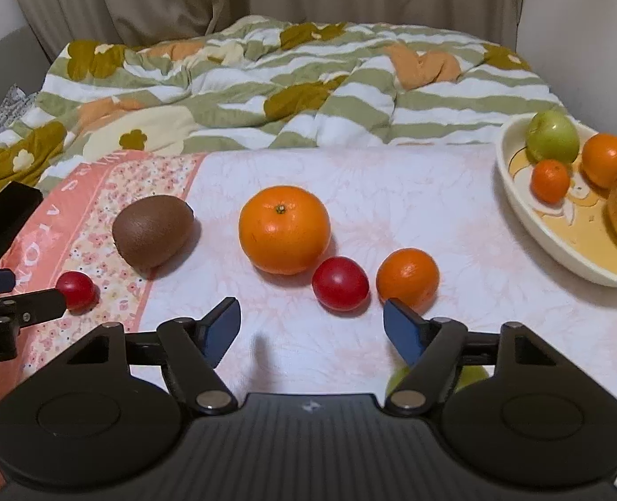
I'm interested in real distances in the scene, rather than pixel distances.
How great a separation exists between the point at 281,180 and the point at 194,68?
720mm

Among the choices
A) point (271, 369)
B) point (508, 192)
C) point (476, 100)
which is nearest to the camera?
point (271, 369)

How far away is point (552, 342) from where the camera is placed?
0.165 meters

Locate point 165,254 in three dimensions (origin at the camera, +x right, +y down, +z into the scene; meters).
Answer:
(-0.100, 0.004, 0.217)

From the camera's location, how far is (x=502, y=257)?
20.7 cm

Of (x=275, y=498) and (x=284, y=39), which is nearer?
(x=275, y=498)

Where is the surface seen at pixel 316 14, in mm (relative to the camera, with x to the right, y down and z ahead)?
(32, -948, 1095)

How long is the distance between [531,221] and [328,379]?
0.543 ft

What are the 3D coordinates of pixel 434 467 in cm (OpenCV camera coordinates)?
(1.9, 3.4, 4.1)

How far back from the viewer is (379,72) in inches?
25.58

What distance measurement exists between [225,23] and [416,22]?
0.782 m

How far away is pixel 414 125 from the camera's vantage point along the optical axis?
2.006 ft

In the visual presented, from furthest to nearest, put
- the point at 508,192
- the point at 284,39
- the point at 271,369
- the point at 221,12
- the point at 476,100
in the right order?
the point at 221,12 → the point at 284,39 → the point at 476,100 → the point at 508,192 → the point at 271,369

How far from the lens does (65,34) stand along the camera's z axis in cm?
95.2

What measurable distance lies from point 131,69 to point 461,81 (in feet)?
3.042

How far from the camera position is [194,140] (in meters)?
0.624

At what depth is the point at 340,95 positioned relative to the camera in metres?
0.588

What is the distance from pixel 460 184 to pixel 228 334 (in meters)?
0.218

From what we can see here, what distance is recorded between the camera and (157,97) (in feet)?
2.452

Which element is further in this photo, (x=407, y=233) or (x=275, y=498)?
(x=407, y=233)

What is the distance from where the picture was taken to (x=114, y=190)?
0.288 m

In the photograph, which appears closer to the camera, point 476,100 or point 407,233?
point 407,233

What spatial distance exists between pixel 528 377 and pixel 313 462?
5.0cm
